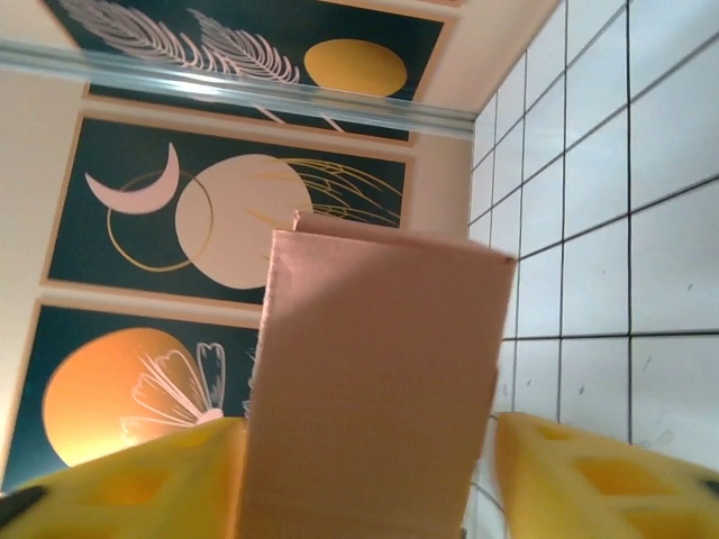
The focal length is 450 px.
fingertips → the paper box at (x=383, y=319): 1 in
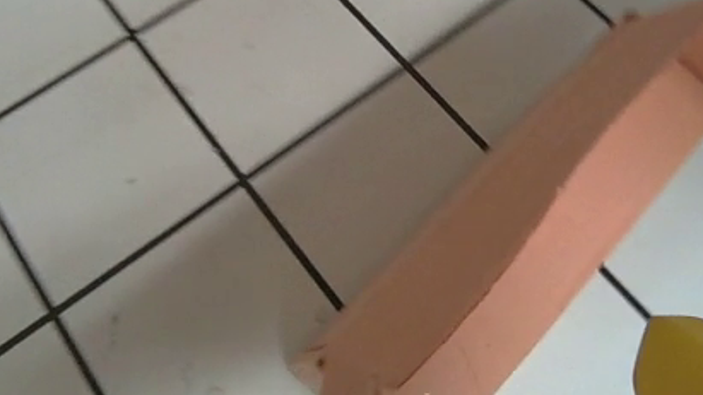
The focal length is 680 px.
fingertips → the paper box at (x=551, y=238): 5 in
